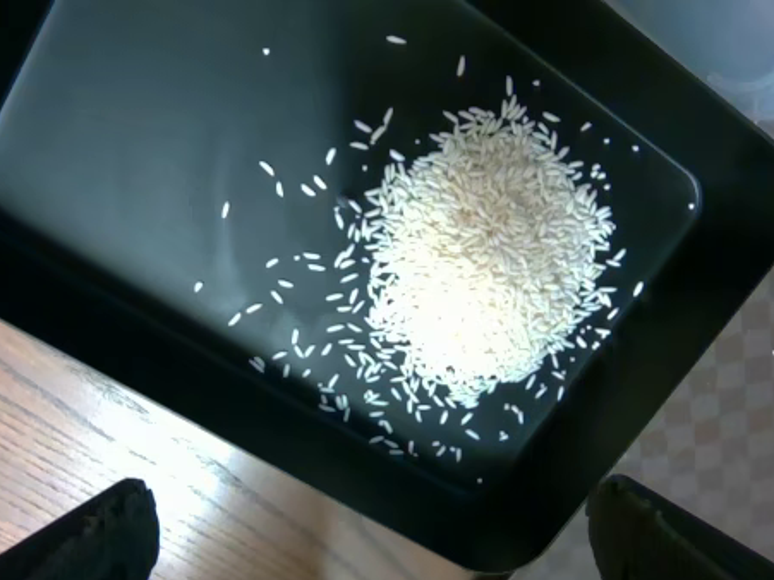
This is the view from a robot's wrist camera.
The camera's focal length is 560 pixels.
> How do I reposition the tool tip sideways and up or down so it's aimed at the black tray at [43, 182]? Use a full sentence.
The lateral and vertical move bringing the gripper in line with the black tray at [43, 182] is 0.122 m left and 0.024 m up.
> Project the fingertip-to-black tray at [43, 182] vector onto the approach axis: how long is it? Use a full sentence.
Looking down the gripper's axis, the fingertips are behind the black tray at [43, 182] by 0.136 m.
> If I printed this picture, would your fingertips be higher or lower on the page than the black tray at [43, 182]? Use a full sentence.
In the picture, the fingertips appear lower than the black tray at [43, 182].
